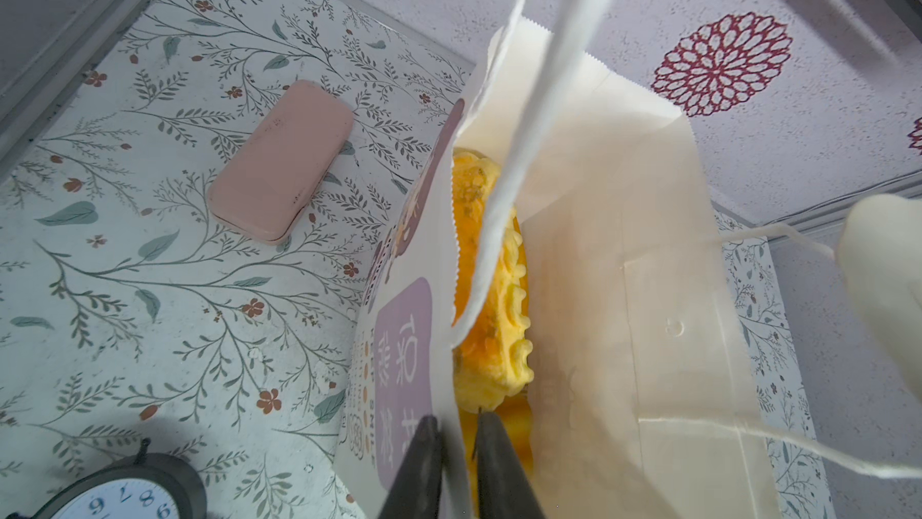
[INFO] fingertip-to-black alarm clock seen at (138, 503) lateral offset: Left: 20.6 centimeters.
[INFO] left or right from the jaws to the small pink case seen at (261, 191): Left.
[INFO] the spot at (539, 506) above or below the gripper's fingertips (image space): Below.
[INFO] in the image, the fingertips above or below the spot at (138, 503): Above.
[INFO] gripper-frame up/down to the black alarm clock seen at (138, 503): Down: 15.4 centimeters.
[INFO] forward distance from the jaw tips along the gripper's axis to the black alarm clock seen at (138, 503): 6.6 centimeters.
